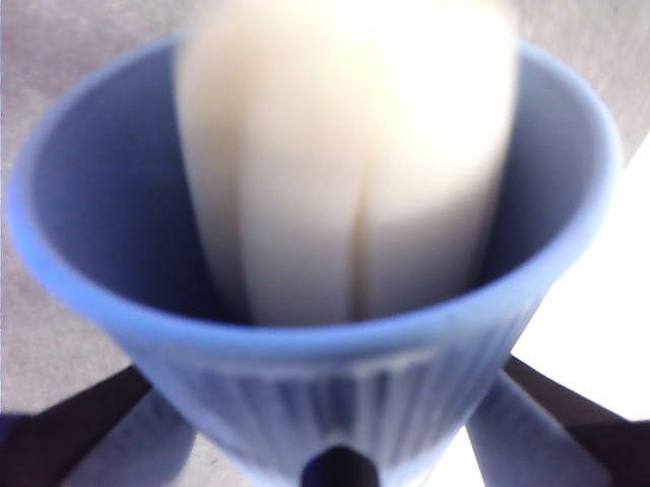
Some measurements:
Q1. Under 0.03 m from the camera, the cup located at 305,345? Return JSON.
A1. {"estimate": false}

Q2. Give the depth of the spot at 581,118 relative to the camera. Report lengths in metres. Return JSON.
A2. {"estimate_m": 0.070}

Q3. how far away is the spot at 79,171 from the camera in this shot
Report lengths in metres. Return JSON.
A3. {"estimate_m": 0.077}

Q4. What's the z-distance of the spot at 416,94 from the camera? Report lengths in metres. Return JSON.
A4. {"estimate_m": 0.118}

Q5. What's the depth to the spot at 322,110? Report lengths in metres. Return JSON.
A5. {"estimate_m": 0.119}

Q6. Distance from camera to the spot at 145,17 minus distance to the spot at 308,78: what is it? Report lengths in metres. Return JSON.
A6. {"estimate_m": 0.030}

